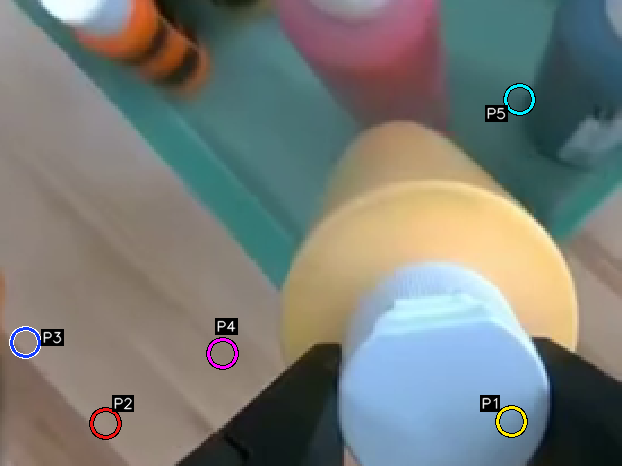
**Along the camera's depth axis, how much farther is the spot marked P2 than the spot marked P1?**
Around 27.5 centimeters

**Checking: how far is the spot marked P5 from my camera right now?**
Around 32.1 centimeters

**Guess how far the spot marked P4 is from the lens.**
Around 34.8 centimeters

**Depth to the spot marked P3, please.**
Around 37.1 centimeters

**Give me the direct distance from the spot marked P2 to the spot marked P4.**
Around 7.0 centimeters

